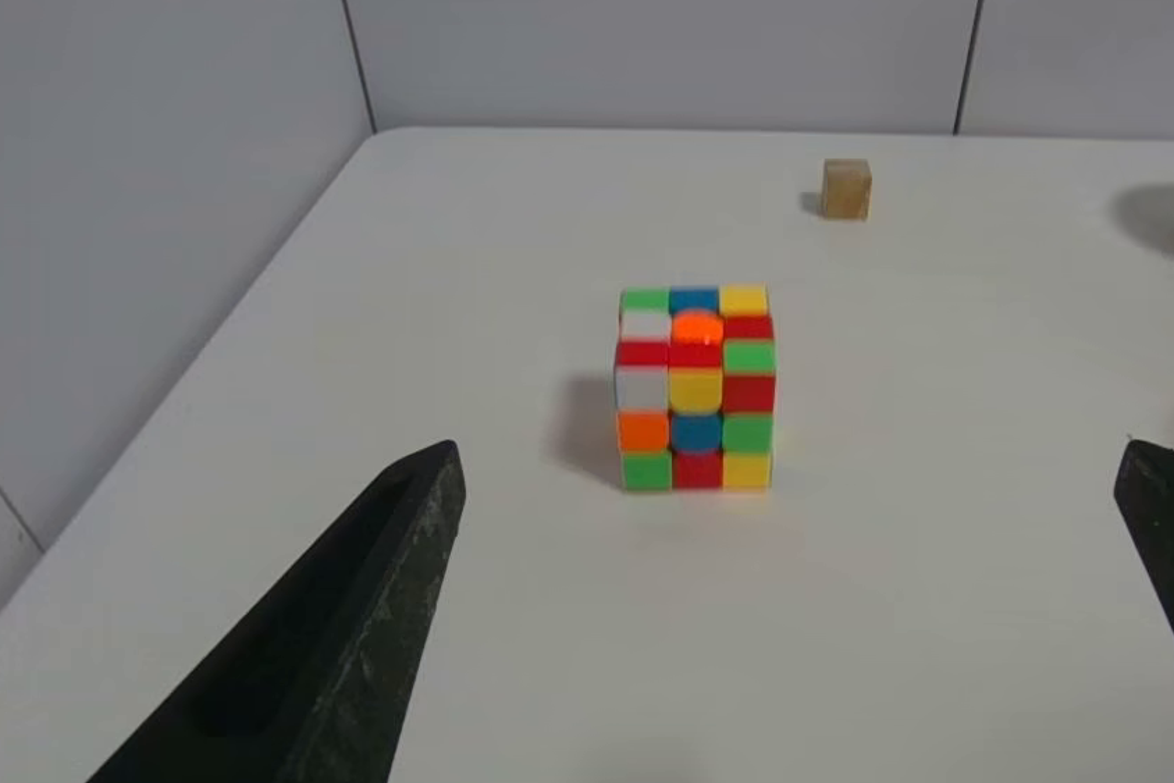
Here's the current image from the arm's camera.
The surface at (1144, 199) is 0.0 centimeters above the table.
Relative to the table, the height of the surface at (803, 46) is 5.4 centimeters.
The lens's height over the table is 22.8 centimeters.
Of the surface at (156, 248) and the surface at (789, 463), the surface at (156, 248) is higher.
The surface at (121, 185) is 7.7 centimeters above the table.
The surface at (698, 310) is 5.8 centimeters above the table.
